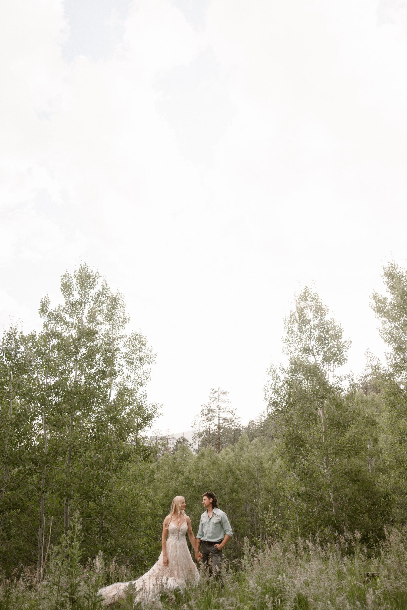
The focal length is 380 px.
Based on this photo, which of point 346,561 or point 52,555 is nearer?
point 52,555

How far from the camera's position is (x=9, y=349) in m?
16.8

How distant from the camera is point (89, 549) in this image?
47.9 feet

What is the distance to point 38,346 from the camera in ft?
54.7

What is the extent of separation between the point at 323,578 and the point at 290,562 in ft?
12.8

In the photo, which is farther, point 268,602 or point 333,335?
point 333,335

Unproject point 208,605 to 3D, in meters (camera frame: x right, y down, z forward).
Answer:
(0.05, 3.59, 4.66)

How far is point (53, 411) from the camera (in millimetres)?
15653

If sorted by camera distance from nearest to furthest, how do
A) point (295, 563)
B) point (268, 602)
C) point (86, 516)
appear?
1. point (268, 602)
2. point (295, 563)
3. point (86, 516)

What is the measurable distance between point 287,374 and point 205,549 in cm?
1134

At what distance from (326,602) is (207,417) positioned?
48.0 meters

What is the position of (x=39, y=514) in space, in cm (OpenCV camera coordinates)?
(-772, 987, 1800)

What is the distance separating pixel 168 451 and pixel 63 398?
32120mm

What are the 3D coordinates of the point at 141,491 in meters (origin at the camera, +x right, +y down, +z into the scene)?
(-2.90, 8.76, 18.00)

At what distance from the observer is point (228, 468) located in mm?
36021

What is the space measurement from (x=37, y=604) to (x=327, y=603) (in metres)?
3.49

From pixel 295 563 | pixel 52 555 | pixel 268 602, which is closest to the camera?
pixel 268 602

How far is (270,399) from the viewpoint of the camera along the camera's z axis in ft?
60.3

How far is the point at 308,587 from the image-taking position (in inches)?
179

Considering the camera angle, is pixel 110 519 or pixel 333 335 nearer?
pixel 110 519

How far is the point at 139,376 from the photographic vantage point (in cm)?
1991

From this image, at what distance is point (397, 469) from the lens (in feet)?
63.9

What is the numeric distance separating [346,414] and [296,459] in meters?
3.01
